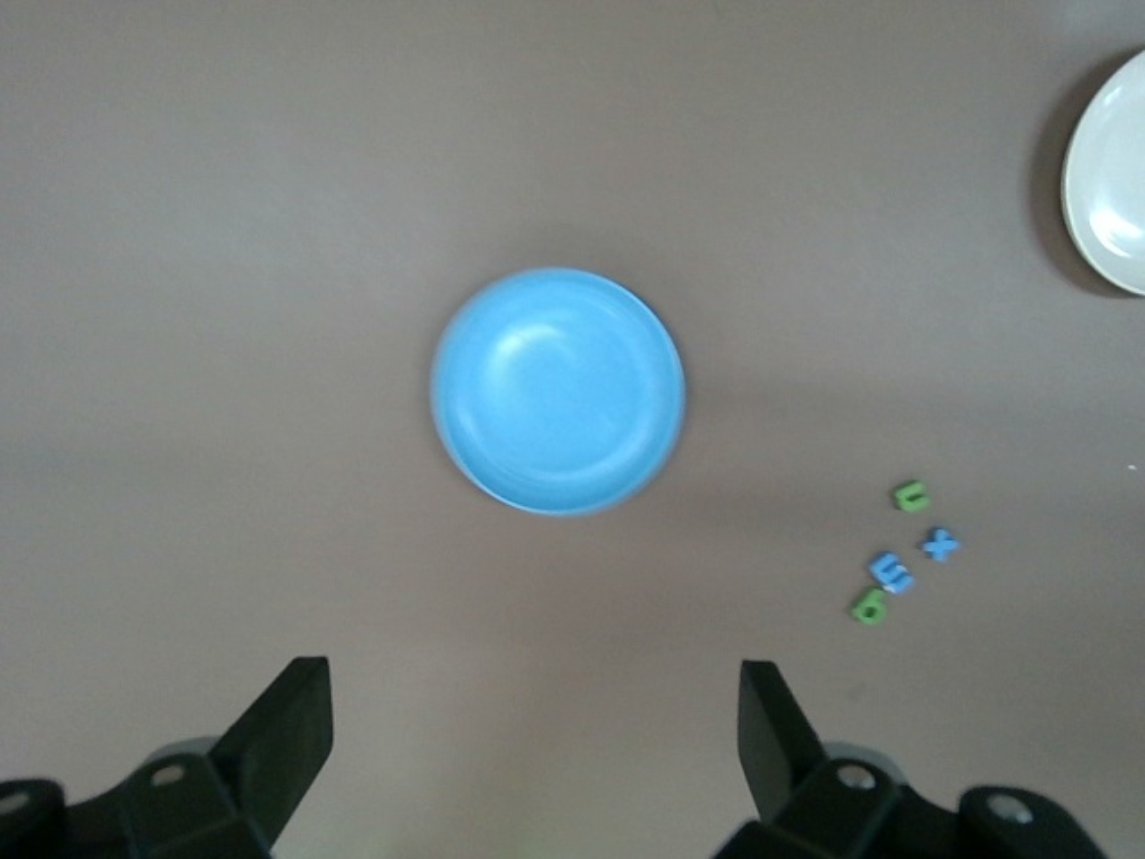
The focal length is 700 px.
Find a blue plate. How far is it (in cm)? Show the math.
Location: (559, 374)
Edge pixels: (432, 391), (684, 391)
Apparent size = 684 - 432 = 252 px
Physical size ≈ 20.3 cm
Distance = focal length · physical size / apparent size = 700 · 20.3 / 252 = 56.4 cm
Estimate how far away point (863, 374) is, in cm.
59.4
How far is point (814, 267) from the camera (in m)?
0.576
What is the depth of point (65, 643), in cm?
61.1
